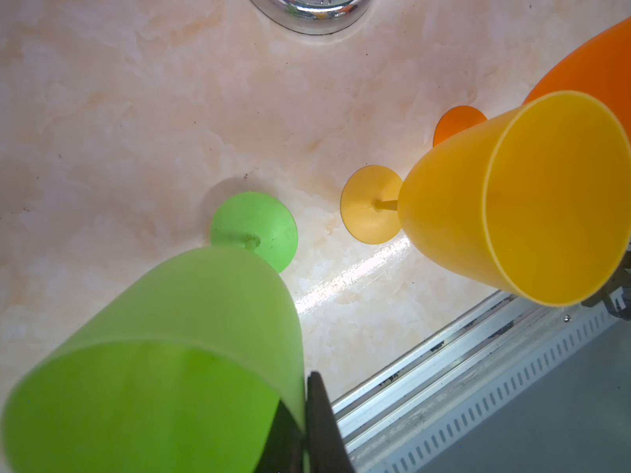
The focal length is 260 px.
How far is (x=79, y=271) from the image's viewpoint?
0.691 feet

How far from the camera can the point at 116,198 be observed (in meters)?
0.21

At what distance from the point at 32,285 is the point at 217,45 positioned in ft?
0.79

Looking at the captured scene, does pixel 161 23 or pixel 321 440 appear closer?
pixel 321 440

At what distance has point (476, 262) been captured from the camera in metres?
0.12

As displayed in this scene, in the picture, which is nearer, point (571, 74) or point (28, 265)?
point (571, 74)

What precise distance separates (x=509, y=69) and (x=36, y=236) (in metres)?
0.48

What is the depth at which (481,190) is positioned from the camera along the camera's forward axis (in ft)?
0.34

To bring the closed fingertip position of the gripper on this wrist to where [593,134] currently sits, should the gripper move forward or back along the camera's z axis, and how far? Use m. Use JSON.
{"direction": "forward", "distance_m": 0.031}

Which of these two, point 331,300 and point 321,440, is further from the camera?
point 331,300

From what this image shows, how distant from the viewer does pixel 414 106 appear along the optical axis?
0.903 ft

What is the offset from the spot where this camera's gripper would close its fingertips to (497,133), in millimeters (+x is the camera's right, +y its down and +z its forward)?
(77, -89, 13)

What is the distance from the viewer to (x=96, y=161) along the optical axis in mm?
207

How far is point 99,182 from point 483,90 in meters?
0.38

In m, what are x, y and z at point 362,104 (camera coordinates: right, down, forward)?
(0.045, -0.120, 0.261)

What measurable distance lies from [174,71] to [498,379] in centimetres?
46.7

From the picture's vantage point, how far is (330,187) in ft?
0.85

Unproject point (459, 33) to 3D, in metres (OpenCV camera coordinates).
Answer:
(0.147, -0.195, 0.281)

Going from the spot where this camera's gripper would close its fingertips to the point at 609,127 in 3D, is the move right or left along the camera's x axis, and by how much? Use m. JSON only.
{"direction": "right", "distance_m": 0.131}

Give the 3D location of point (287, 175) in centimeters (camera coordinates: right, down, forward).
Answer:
(-2.7, -5.3, 24.8)

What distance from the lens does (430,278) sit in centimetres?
30.1

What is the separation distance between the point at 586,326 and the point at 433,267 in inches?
9.67

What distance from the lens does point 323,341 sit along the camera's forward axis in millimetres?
274

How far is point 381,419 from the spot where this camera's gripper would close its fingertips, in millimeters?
264

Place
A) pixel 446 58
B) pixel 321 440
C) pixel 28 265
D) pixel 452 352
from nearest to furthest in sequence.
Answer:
pixel 321 440
pixel 28 265
pixel 446 58
pixel 452 352

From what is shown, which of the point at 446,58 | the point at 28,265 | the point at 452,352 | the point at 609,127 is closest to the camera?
the point at 609,127

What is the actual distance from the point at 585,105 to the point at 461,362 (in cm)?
28.7
